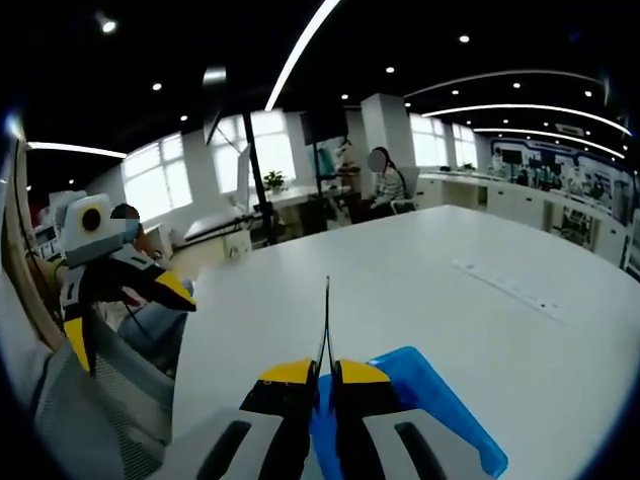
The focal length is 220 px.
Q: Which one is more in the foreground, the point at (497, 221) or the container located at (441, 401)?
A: container located at (441, 401)
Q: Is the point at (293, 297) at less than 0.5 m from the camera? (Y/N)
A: Y
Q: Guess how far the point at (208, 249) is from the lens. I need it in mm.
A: 3374
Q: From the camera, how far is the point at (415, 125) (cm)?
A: 450.5
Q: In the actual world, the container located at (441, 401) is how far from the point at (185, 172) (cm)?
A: 461.4
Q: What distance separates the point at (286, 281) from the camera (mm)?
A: 467
